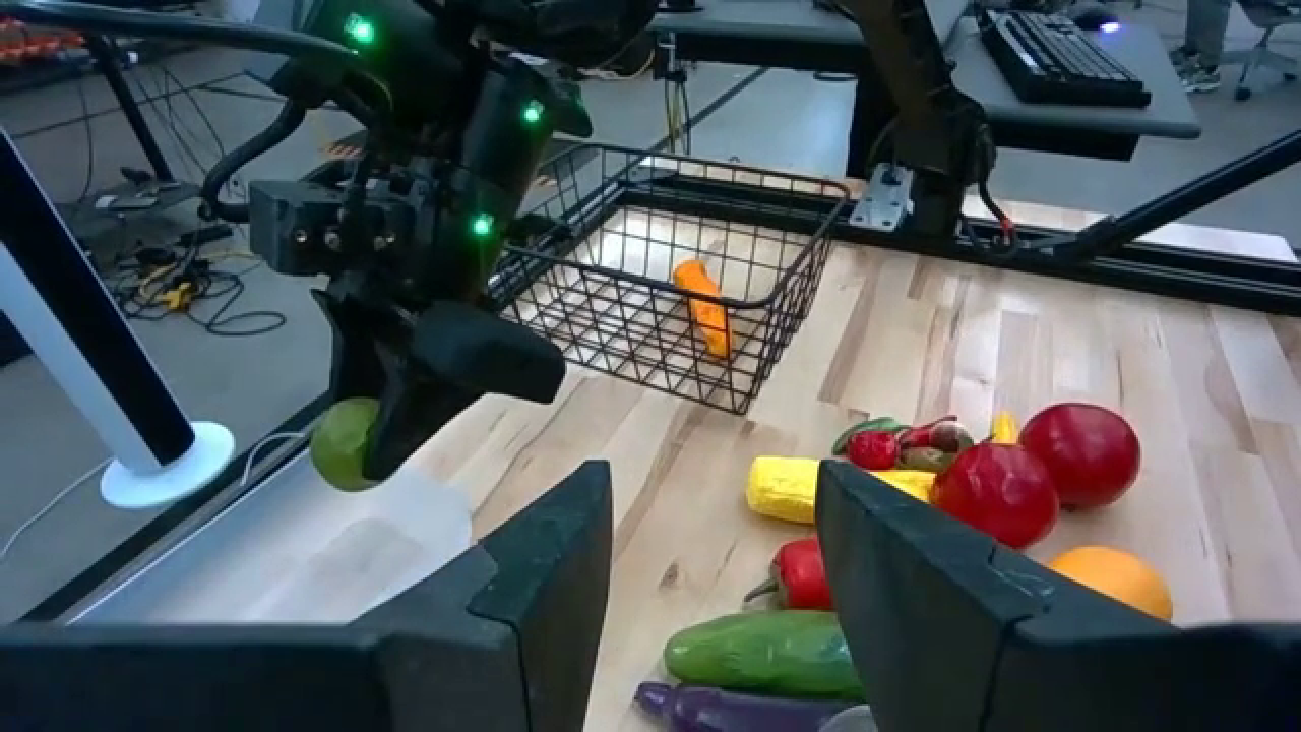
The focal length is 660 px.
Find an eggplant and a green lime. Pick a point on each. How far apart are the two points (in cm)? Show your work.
Eggplant: pixel (675, 702), depth: about 32.4 cm
Green lime: pixel (340, 436), depth: about 32.2 cm
Difference across the image: about 21.1 cm
Depth difference = 32.4 - 32.2 = 0.2 cm
Straight-line distance = sqrt(difference across the image^2 + depth difference^2) = sqrt(21.1^2 + 0.2^2) = 21.1 cm
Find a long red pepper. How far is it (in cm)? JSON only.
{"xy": [801, 588], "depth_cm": 36.8}
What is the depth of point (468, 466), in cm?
48.5
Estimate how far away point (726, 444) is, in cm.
49.6
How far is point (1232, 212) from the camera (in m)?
2.41
